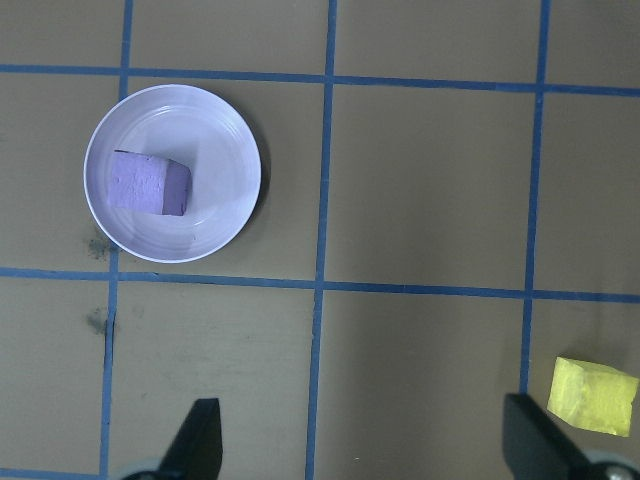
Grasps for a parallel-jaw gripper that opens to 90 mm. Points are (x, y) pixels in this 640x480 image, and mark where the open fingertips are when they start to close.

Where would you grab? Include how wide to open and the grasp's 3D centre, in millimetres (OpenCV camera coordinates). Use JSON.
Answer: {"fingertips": [[149, 221], [153, 149]], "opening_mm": 79, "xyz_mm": [-189, -56, 502]}

